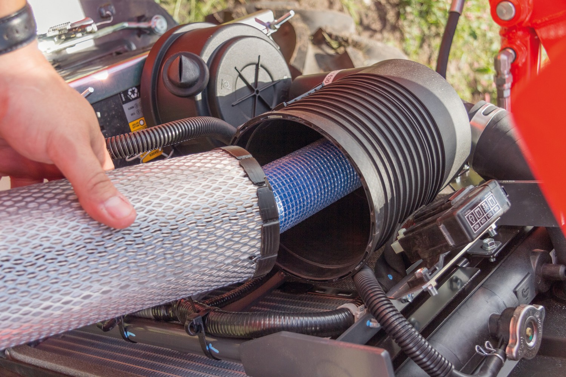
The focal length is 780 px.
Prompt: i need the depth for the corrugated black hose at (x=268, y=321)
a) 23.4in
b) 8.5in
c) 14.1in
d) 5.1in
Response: a

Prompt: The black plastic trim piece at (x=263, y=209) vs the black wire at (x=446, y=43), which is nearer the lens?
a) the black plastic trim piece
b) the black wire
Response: a

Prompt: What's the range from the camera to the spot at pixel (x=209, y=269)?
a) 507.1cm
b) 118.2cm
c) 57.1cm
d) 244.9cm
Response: c

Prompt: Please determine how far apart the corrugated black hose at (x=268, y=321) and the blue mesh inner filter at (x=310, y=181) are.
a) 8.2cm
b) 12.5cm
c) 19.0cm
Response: b

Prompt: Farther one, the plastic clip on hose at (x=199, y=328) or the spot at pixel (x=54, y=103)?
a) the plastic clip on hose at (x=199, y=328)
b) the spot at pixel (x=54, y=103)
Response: a

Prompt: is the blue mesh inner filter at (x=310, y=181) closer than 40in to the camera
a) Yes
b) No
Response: a

